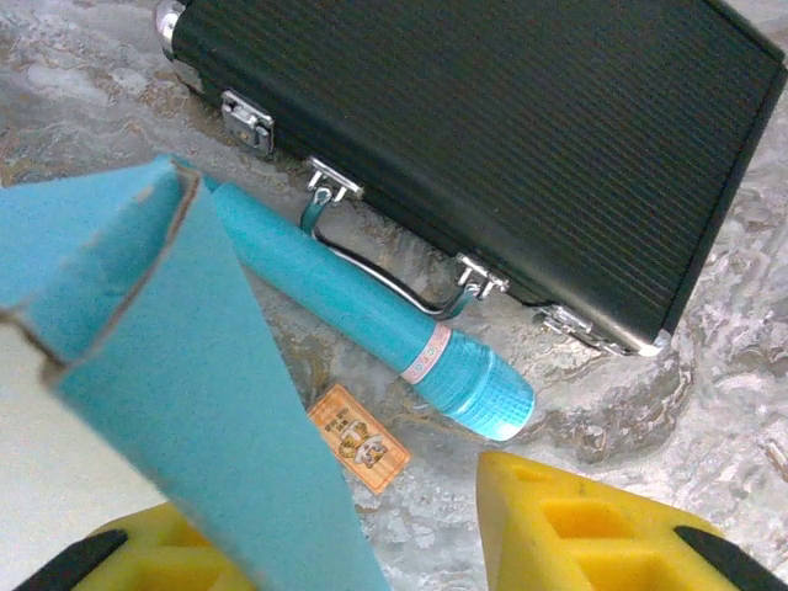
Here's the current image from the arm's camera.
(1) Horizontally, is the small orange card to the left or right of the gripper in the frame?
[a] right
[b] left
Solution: b
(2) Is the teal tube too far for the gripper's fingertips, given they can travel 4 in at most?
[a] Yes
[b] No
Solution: a
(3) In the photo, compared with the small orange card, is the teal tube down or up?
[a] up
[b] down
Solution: a
